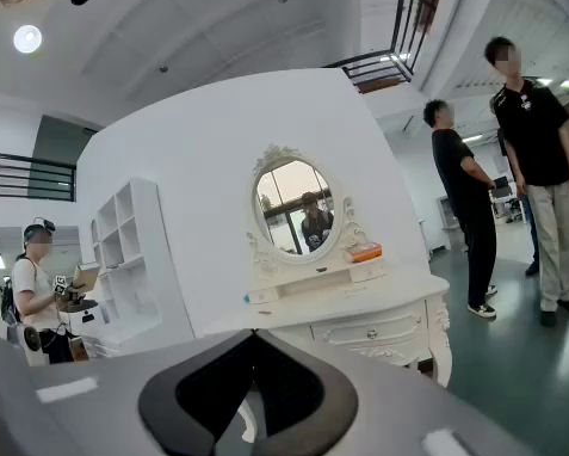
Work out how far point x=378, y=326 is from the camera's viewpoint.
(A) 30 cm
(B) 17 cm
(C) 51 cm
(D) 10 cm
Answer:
(C) 51 cm
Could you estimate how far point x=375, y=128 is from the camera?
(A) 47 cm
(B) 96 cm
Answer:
(B) 96 cm
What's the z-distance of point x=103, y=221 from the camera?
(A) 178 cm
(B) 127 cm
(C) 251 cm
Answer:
(B) 127 cm
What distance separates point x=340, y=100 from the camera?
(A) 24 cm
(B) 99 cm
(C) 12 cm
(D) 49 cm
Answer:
(B) 99 cm
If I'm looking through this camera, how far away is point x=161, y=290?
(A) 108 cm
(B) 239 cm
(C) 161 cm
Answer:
(A) 108 cm
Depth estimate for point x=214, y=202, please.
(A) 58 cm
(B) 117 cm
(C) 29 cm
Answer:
(B) 117 cm
